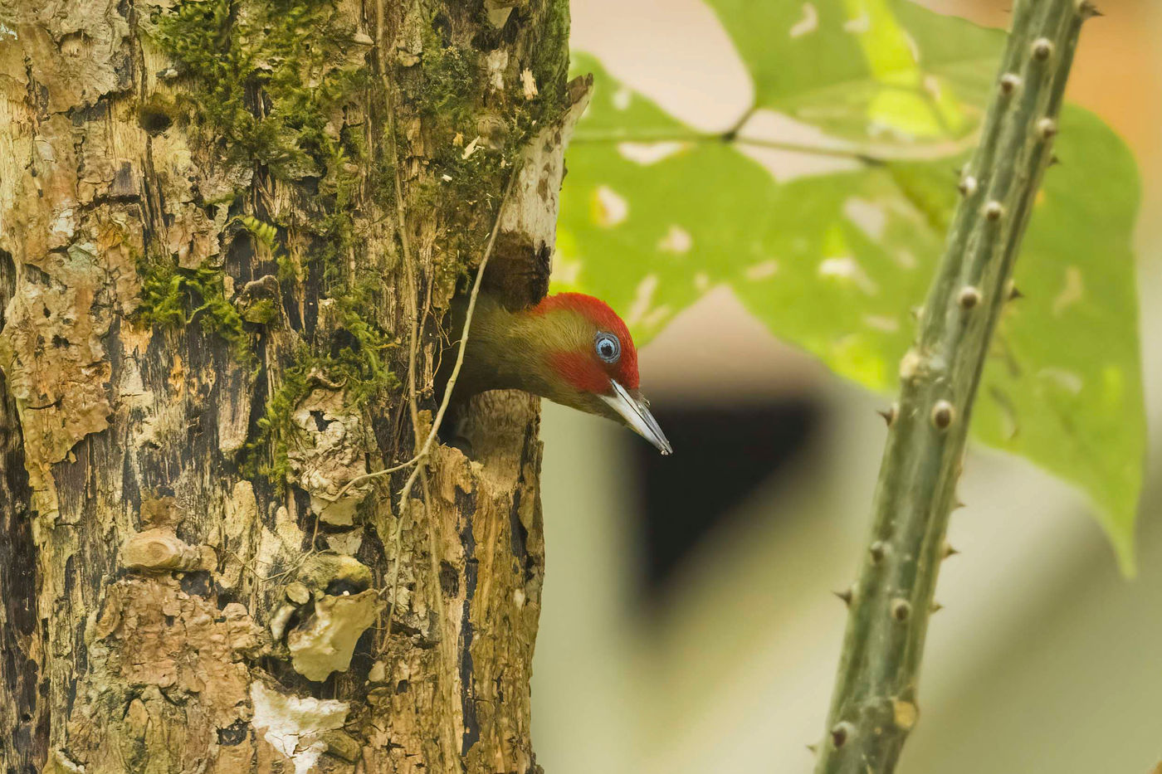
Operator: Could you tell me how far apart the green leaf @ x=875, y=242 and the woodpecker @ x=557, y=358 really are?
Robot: 3.9 inches
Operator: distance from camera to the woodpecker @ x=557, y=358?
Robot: 16.3 inches
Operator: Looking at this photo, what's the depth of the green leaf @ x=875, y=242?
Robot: 17.2 inches
